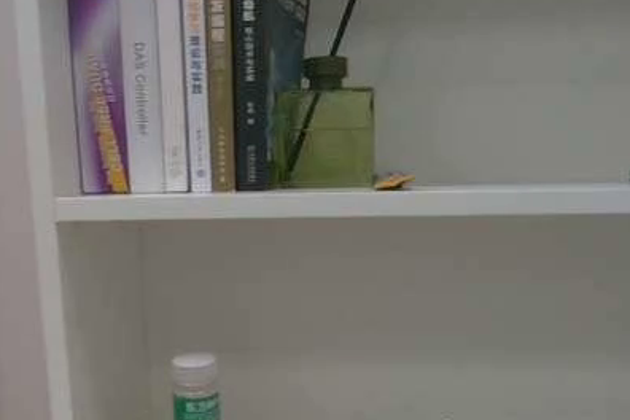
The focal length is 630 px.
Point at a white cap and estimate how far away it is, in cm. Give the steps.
Location: (193, 369)
Edge pixels: (172, 369), (217, 369)
Span in the image = 217 − 172 = 45 px
Actual span ≈ 3.8 cm
Depth = focal length × actual span ÷ span in the image = 630 × 3.8 ÷ 45 = 53.2 cm
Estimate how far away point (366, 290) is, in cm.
71.9
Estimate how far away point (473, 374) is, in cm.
72.8
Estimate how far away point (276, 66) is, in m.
0.552
